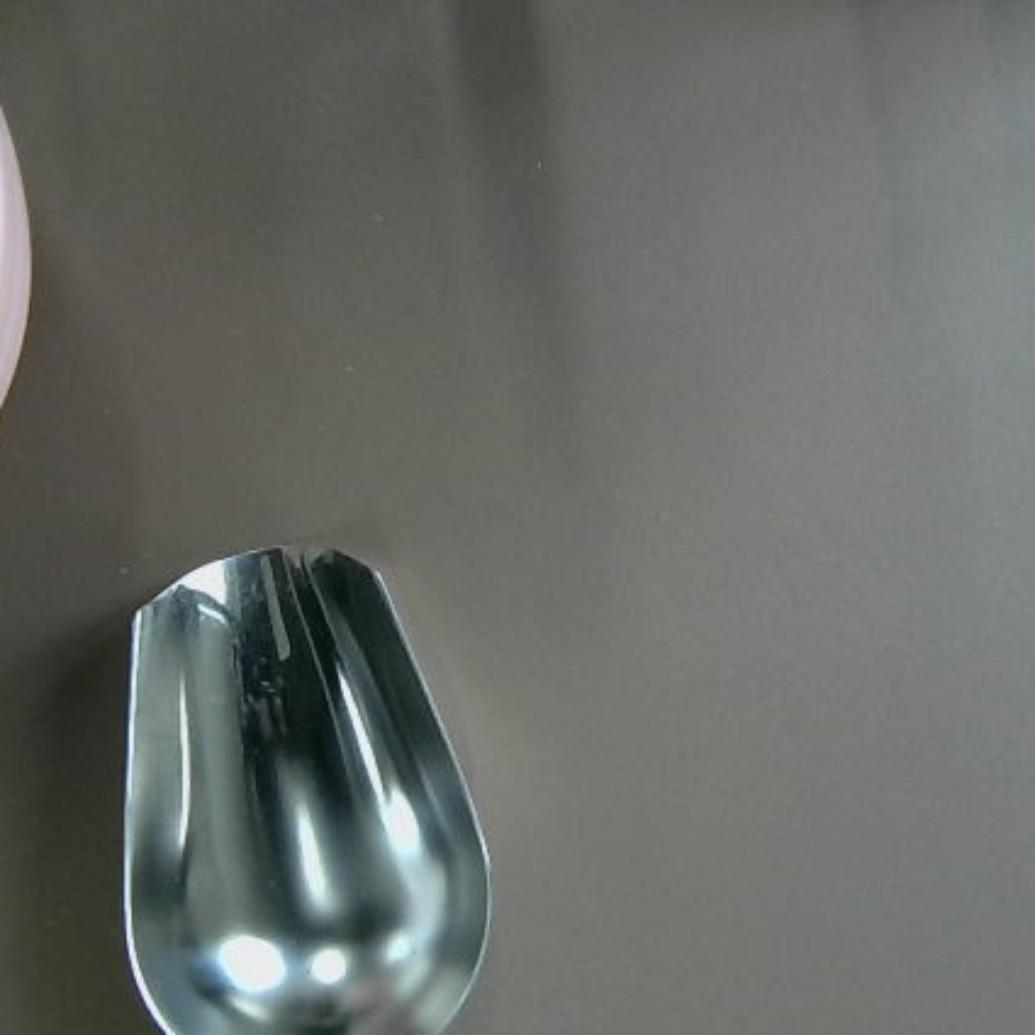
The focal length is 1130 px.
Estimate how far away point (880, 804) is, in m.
0.358
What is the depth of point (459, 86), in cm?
33.7
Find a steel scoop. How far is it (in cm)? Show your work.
Position in the image: (300, 826)
Opposite edges: (125, 858), (488, 858)
Apparent size = 488 - 125 = 363 px
Physical size ~ 9.7 cm
Depth = focal length * physical size / apparent size = 1130 * 9.7 / 363 = 30.2 cm
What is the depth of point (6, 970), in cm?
33.2
